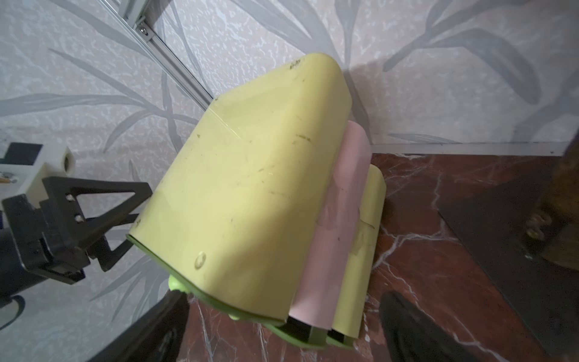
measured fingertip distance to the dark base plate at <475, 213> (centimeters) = 27.6
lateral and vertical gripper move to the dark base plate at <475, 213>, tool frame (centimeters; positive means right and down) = [23.0, 5.2]
